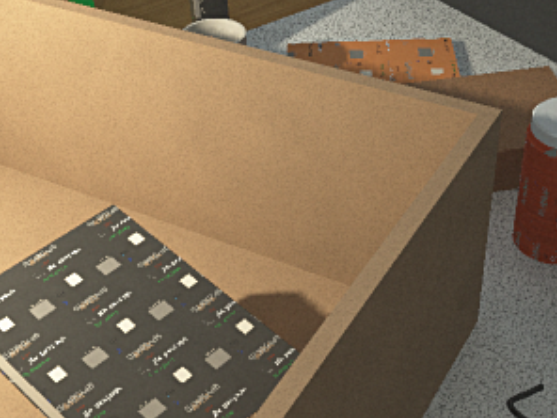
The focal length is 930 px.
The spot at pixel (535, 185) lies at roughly 0.821 metres from the camera.
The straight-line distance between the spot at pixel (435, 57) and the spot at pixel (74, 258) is 0.600 metres.
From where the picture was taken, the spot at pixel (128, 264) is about 0.724 metres away.
